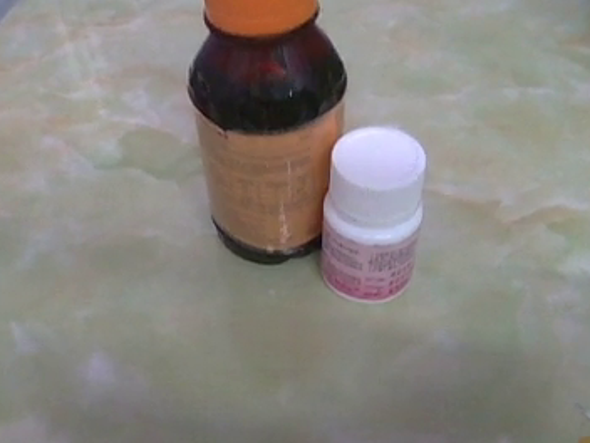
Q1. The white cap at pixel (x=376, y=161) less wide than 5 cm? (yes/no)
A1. Yes.

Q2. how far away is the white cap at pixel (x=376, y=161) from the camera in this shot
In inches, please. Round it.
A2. Roughly 7 in.

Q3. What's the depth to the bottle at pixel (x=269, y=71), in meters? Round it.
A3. Roughly 0.17 m.

